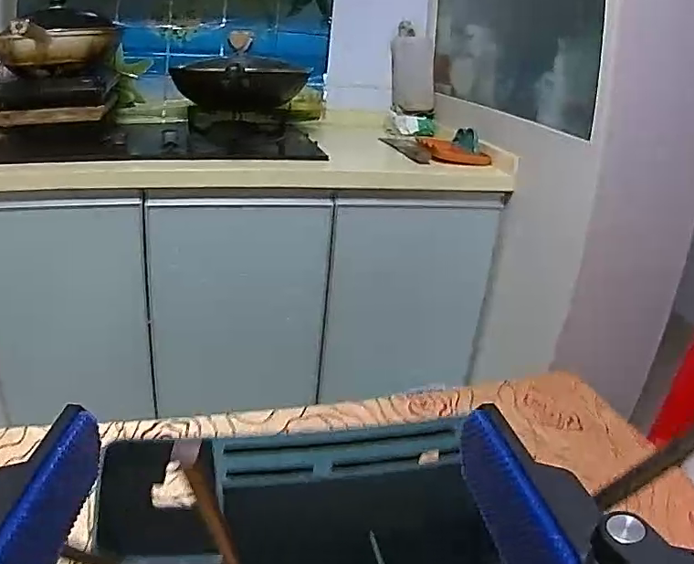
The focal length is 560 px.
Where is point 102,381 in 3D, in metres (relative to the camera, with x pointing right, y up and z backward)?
(-0.523, -0.218, -1.124)

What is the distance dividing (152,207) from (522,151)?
2.484 feet

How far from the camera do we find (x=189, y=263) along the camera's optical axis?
106.2 centimetres

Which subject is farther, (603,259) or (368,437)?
(603,259)

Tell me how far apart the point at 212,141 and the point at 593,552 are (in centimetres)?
119.8

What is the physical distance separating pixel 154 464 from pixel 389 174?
0.904 m

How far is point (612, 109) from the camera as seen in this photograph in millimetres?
848

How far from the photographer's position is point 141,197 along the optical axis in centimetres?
98.6

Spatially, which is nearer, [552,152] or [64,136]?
[552,152]

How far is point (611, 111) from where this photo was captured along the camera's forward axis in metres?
0.849

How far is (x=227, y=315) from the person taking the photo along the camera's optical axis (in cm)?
113.0

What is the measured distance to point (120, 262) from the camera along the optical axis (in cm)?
102.2

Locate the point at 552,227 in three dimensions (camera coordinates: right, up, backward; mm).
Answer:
(401, 102, -1039)

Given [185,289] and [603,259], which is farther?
[185,289]

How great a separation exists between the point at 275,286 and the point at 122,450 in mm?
882

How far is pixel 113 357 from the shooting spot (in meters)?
1.106

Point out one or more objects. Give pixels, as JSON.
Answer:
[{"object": "dark utensil handle", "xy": [219, 523]}]

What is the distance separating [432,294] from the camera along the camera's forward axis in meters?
1.237
